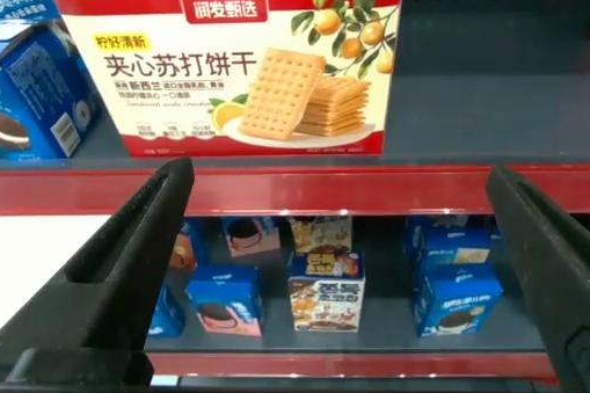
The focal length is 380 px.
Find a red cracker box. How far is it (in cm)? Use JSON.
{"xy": [241, 66], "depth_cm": 25.1}
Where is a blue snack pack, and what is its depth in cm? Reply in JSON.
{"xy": [460, 290], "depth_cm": 53.5}
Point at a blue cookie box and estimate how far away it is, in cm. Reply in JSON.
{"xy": [9, 73], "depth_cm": 25.8}
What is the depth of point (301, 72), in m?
0.253
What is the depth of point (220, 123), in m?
0.284
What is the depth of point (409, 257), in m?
0.698
